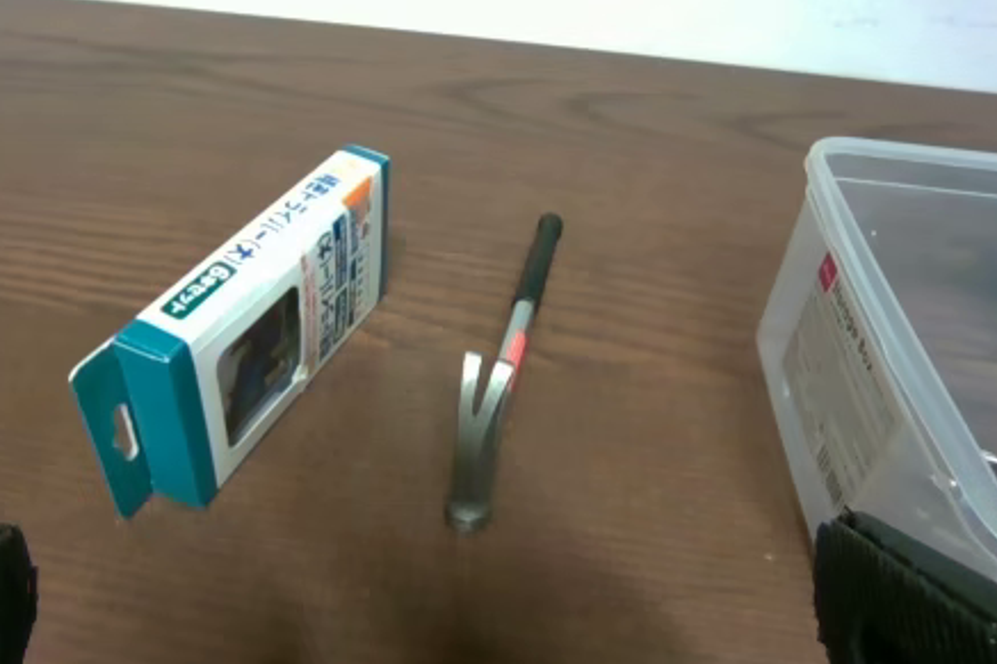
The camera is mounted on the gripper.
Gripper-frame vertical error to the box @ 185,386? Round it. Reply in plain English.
The up/down move of the end effector in its own frame that lines it up with the box @ 185,386 is 5 cm down.
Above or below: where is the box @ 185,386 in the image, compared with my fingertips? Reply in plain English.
In the image, the box @ 185,386 is above the fingertips.
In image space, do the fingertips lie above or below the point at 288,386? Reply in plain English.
The fingertips appear below the point at 288,386 in the photo.
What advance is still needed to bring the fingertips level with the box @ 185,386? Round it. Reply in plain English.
Counting only the direction the gripper points, the box @ 185,386 is ahead of the jaw tips by 12 cm.
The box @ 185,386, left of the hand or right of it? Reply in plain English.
Relative to the gripper, the box @ 185,386 is on the left.
